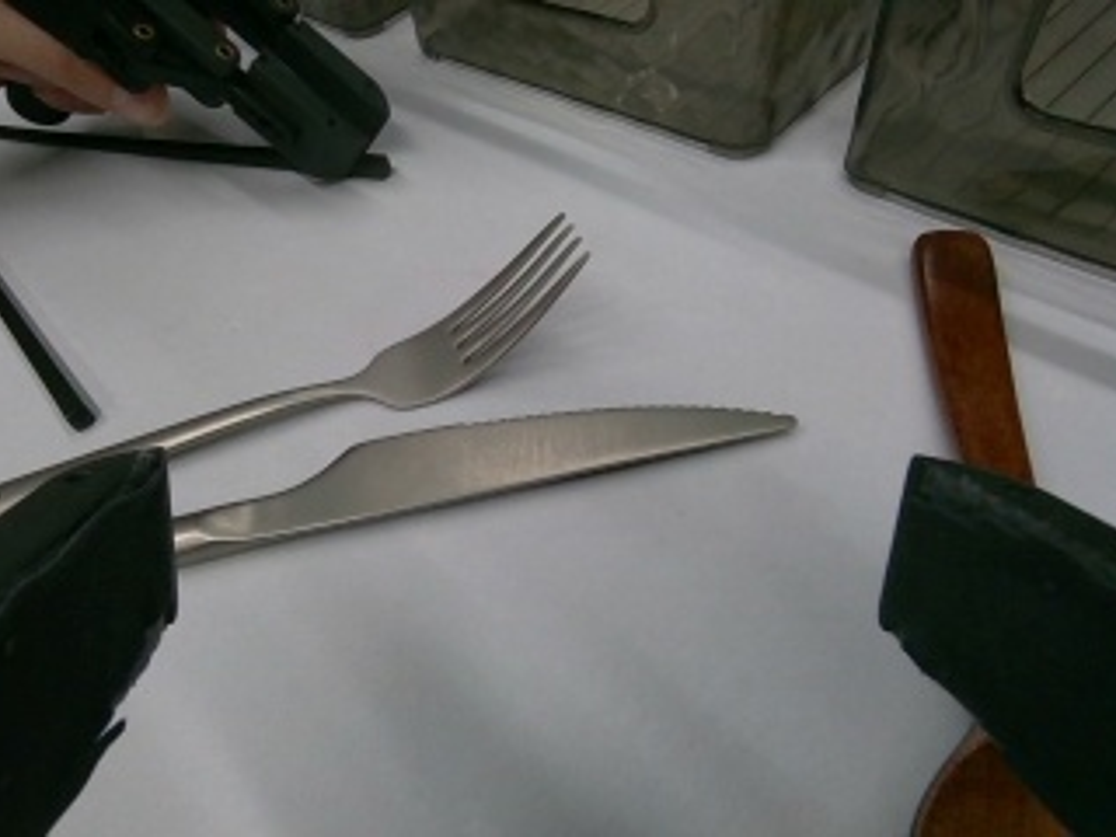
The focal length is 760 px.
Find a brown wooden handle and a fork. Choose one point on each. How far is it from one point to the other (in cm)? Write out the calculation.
Brown wooden handle: pixel (950, 256), depth: about 17.3 cm
Fork: pixel (437, 360), depth: about 19.0 cm
Offset across the image: about 12.0 cm
Depth offset = 19.0 - 17.3 = 1.7 cm
Total distance = sqrt(offset across the image^2 + depth offset^2) = sqrt(12.0^2 + 1.7^2) = 12.1 cm
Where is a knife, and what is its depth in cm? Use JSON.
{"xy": [458, 462], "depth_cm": 16.9}
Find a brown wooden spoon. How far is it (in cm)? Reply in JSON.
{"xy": [981, 803], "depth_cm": 11.2}
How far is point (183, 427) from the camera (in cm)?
19.3
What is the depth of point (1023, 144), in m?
0.17
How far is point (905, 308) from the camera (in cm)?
17.4
